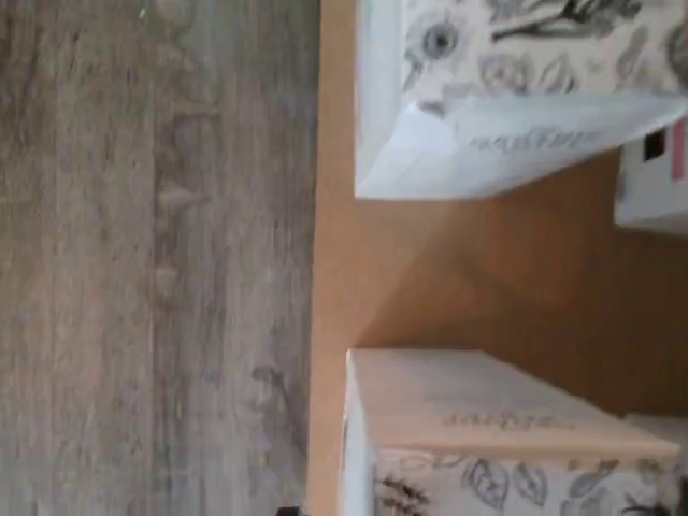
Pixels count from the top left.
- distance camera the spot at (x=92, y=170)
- 0.37 meters.
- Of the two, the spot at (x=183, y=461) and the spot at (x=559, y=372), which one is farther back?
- The spot at (x=183, y=461).
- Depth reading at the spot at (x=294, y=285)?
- 0.38 meters.
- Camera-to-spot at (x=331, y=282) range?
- 0.31 meters.
